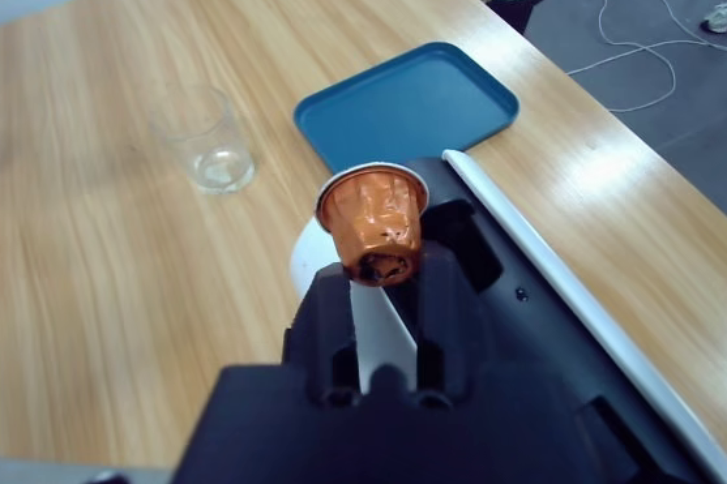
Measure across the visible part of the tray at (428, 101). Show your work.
Real size ≈ 23.5 cm
Opposite edges: (318, 153), (490, 76)
Apparent size = √((490 - 318)² + (153 - 76)²) = 188 px
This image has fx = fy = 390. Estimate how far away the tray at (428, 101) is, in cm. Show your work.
Distance = focal length × real size / apparent size = 390 × 23.5 / 188 = 48.8 cm
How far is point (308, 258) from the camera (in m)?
0.14
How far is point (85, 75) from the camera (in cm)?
50.9
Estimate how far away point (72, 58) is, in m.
0.53
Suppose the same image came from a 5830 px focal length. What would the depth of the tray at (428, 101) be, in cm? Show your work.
Distance = focal length × real size / apparent size = 5830 × 23.5 / 188 = 728.8 cm
